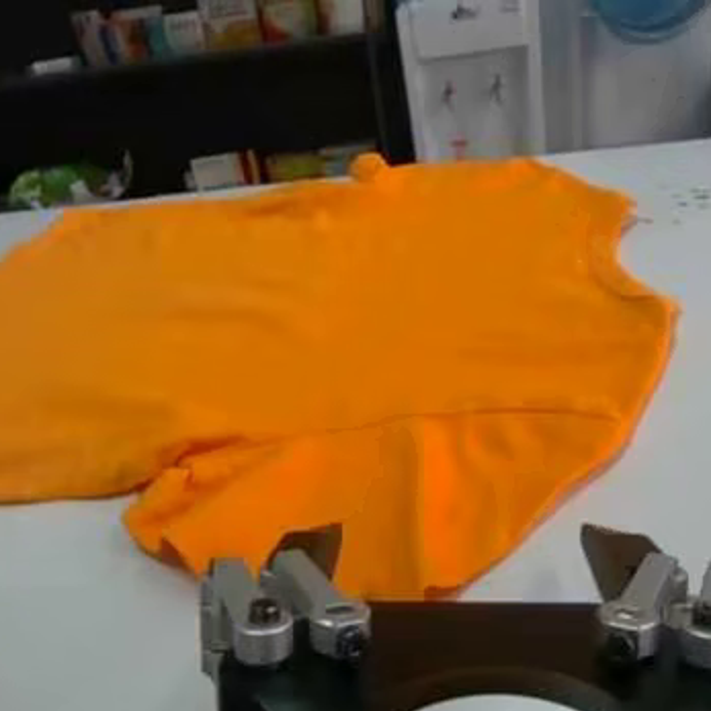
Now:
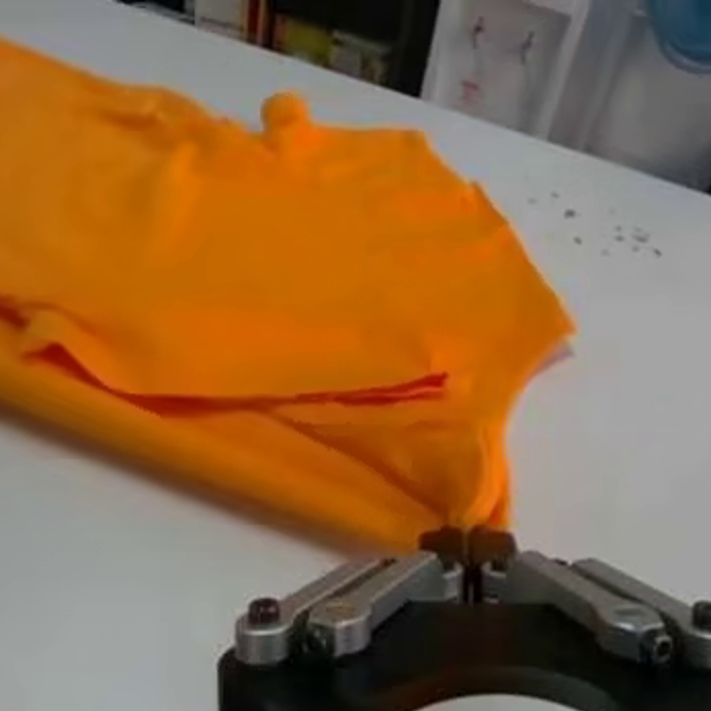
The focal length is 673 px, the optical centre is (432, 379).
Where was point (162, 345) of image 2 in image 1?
[356, 442]
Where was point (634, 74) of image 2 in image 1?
[601, 69]
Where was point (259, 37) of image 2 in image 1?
[258, 183]
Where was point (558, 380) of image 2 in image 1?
[703, 340]
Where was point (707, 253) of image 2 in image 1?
out of view
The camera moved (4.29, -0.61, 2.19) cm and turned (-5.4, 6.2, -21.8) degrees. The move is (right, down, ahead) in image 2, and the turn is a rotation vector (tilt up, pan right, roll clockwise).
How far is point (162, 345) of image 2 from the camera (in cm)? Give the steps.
Match in image 1: (356, 442)
Lens distortion: small
Corrected for the turn = (356, 442) rotated by (5.4, -6.2, 21.8) degrees = (277, 333)
Disparity in x = 277 - 162 = 115 px
Pixels from centre = 277 - 432 = -155 px
Depth = (focal length · move right - pixels from centre · move ahead) / disparity = (673 · 4.29 - (-155) · 2.19) / 115 = (2887.17 - (-339.45)) / 115 = 3226.62 / 115 = 28.1 cm
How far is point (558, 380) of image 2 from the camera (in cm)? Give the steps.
Match in image 1: (703, 340)
Lens distortion: small
Corrected for the turn = (703, 340) rotated by (5.4, -6.2, 21.8) degrees = (631, 367)
Disparity in x = 631 - 558 = 73 px
Pixels from centre = 631 - 432 = 199 px
Depth = (focal length · move right - pixels from centre · move ahead) / disparity = (673 · 4.29 - 199 · 2.19) / 73 = (2887.17 - 435.81) / 73 = 2451.36 / 73 = 33.6 cm
